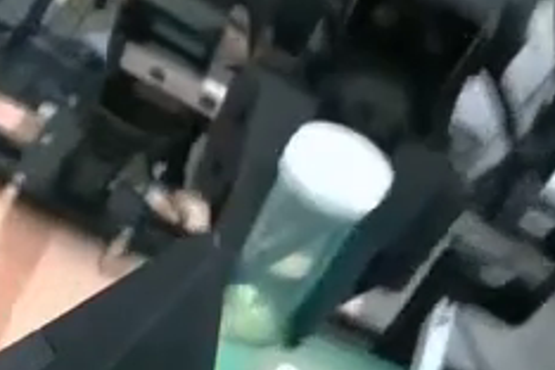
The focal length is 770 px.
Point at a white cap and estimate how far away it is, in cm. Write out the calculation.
Location: (333, 167)
Opposite edges: (292, 137), (377, 201)
Size in the image = √((377 - 292)² + (201 - 137)²) = 106 px
Real size ≈ 2.8 cm
Depth = focal length · real size / size in the image = 770 · 2.8 / 106 = 20.3 cm
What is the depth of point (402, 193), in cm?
24.9
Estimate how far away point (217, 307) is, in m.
0.102
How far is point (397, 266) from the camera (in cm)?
26.6
